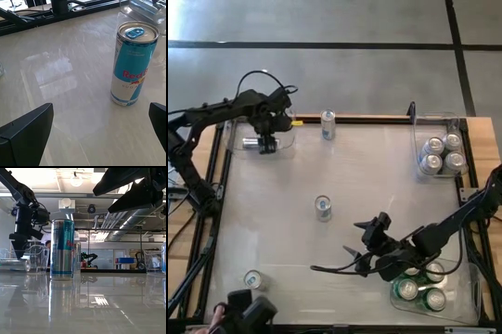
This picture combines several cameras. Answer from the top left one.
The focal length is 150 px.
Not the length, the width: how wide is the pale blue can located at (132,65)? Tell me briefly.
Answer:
The pale blue can located at (132,65): about 0.047 m.
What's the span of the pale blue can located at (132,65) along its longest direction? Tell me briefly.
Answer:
around 0.138 m
